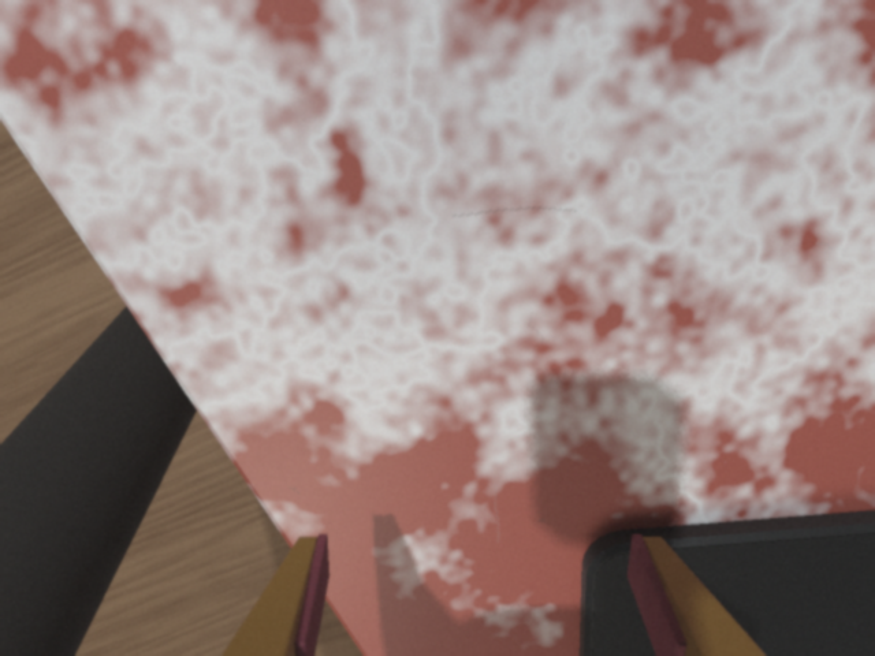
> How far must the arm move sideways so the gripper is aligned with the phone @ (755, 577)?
7.6 cm right
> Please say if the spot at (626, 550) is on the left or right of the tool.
Right
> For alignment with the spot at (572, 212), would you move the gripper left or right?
Right
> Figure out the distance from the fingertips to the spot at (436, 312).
5.5 cm
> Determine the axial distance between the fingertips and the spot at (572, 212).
4.3 cm
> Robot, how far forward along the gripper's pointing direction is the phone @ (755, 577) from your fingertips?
4.0 cm
